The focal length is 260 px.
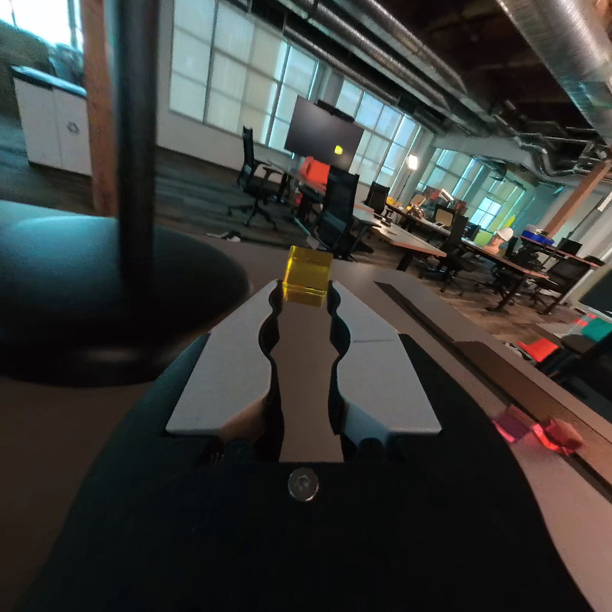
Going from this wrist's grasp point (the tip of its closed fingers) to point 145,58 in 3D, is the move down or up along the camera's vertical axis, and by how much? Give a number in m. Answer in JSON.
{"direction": "up", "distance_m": 0.149}

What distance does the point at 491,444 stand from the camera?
6.0cm

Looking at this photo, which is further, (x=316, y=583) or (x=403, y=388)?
(x=403, y=388)

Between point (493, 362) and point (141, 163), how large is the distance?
0.505m

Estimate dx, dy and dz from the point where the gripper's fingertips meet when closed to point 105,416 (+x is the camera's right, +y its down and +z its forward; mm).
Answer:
(-123, 81, 4)

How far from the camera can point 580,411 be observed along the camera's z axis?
36.0cm

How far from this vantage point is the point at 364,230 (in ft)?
7.428

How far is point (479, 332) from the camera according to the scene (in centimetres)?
48.8

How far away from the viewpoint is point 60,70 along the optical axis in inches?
116.34

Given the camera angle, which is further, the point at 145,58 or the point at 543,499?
the point at 543,499

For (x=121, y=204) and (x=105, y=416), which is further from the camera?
(x=121, y=204)

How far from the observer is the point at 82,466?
135mm

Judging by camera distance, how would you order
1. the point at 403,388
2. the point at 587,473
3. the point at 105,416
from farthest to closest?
the point at 587,473, the point at 105,416, the point at 403,388

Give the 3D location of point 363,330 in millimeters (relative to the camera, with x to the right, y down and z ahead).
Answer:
(22, 9, 97)

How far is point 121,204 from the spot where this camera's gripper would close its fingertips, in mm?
177

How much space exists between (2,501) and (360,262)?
3.707 metres

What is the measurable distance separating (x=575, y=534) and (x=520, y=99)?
23.463 ft

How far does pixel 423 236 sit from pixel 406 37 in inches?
117.19

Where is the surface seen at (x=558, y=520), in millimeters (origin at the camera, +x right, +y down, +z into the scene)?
(198, 169, 202)

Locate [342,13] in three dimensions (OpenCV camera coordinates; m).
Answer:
(0.556, -4.498, 3.949)

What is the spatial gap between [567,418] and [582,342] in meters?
1.100

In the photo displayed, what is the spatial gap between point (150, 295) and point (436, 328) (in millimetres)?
419

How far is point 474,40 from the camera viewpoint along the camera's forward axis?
3.995 m

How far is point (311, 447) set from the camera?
0.184m

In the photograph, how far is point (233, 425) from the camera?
0.065m

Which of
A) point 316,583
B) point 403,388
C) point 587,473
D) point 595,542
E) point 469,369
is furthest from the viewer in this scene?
point 469,369

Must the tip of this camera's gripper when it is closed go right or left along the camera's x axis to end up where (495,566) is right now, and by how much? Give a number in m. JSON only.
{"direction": "right", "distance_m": 0.030}
